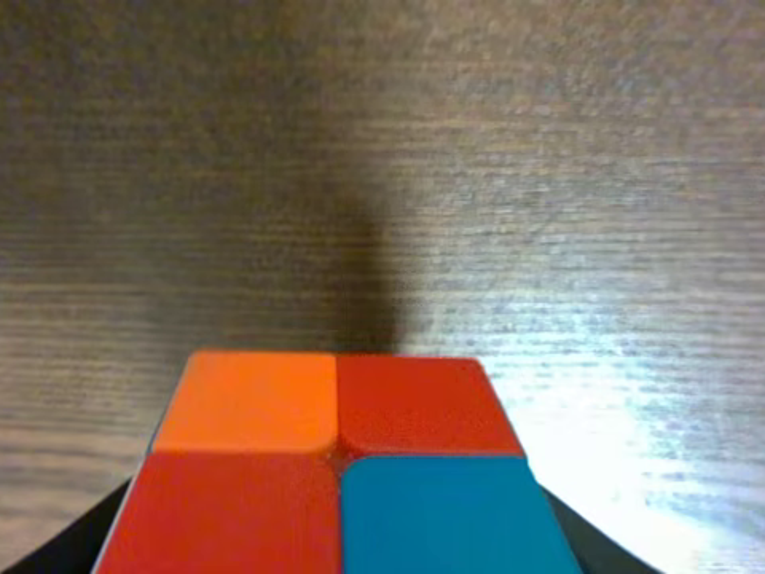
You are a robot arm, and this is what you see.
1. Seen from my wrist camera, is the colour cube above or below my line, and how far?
Move 0.8 inches up.
